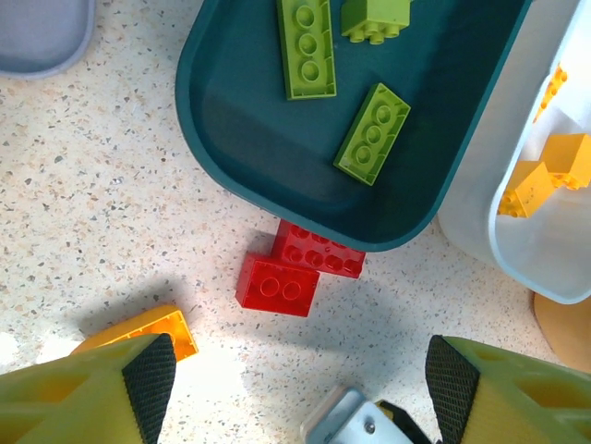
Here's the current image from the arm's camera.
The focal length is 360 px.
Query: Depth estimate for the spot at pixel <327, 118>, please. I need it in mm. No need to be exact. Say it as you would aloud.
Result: Two hundred forty-seven millimetres
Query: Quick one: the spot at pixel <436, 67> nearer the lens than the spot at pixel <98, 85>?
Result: No
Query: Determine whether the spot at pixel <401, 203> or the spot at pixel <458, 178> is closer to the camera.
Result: The spot at pixel <401, 203>
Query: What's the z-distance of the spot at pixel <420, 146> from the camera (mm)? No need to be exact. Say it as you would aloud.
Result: Two hundred forty-five millimetres
